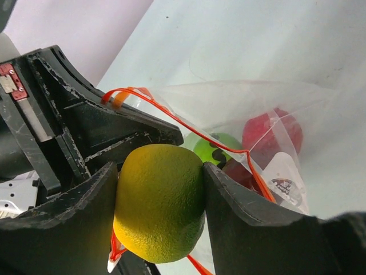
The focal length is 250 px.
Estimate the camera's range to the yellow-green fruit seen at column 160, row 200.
125 millimetres
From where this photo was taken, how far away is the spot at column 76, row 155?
165 millimetres
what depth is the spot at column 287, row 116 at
367 millimetres
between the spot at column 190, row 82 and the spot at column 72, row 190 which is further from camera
the spot at column 190, row 82
